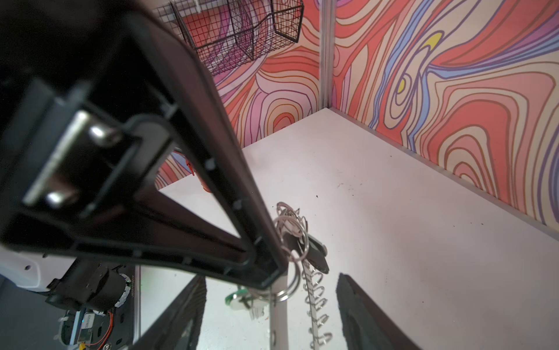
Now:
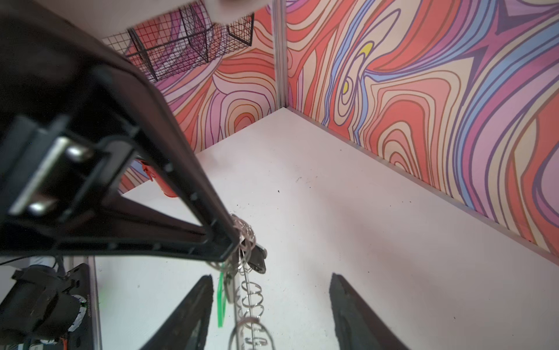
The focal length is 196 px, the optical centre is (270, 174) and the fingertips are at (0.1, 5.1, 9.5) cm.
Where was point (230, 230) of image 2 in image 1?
[277, 252]
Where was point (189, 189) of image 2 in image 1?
[232, 194]
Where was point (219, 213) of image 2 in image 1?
[265, 229]
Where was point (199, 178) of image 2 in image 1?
[246, 182]
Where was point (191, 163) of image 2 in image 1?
[237, 161]
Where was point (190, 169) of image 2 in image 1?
[236, 168]
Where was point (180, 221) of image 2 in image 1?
[218, 229]
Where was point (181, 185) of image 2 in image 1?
[224, 189]
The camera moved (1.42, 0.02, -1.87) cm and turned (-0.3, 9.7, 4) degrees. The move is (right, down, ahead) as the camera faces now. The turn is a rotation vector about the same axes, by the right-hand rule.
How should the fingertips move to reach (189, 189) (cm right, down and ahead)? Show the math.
Match in image 1: (232, 194)
Lens distortion: small
With the camera's turn undone = (232, 194) rotated by (0.3, -9.7, -4) degrees = (198, 198)
Disparity in x = 198 - 189 = 9 px, too small to triangulate
Estimated depth ≈ 8.3 cm
Right of the camera = (x - centre x) · depth / focal length = (189 - 270) · 8.3 / 196 = -3.4 cm
Down from the camera = (y - centre y) · depth / focal length = (189 - 174) · 8.3 / 196 = 0.6 cm
Offset = (right, down, depth) - fingertips = (-3.4, 0.6, 8.3) - (0.1, 5.1, 9.5) = (-3.5, -4.5, -1.2) cm
Between the fingers? no
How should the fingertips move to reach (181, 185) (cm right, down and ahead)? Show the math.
Match in image 1: (224, 189)
Lens distortion: small
With the camera's turn undone = (224, 189) rotated by (0.3, -9.7, -4) degrees = (188, 193)
Disparity in y = 193 - 185 = 8 px, too small to triangulate
Estimated depth ≈ 8.2 cm
Right of the camera = (x - centre x) · depth / focal length = (181 - 270) · 8.2 / 196 = -3.7 cm
Down from the camera = (y - centre y) · depth / focal length = (185 - 174) · 8.2 / 196 = 0.5 cm
Offset = (right, down, depth) - fingertips = (-3.7, 0.5, 8.2) - (0.1, 5.1, 9.5) = (-3.8, -4.6, -1.3) cm
Between the fingers? no
